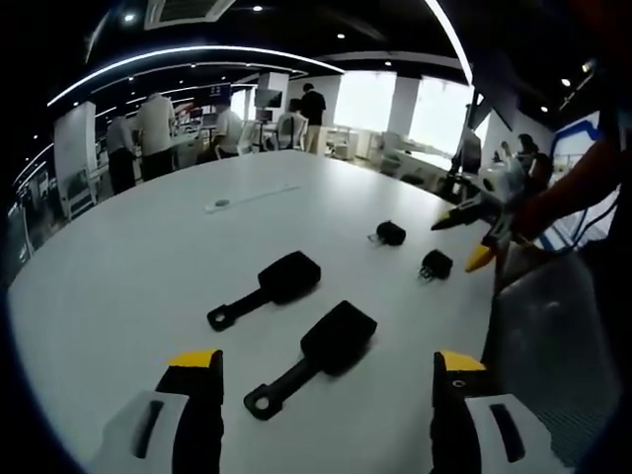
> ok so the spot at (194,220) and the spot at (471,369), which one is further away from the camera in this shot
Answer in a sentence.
Between the spot at (194,220) and the spot at (471,369), the greater distance from the camera belongs to the spot at (194,220).
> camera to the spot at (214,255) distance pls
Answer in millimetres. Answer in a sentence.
By my estimate, the spot at (214,255) is 307 millimetres from the camera.
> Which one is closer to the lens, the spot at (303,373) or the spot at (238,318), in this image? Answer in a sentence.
Checking the spot at (303,373) against the spot at (238,318), the one with less depth is the spot at (303,373).
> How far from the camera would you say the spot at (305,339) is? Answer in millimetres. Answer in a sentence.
Looking through the camera, the spot at (305,339) is about 195 millimetres away.
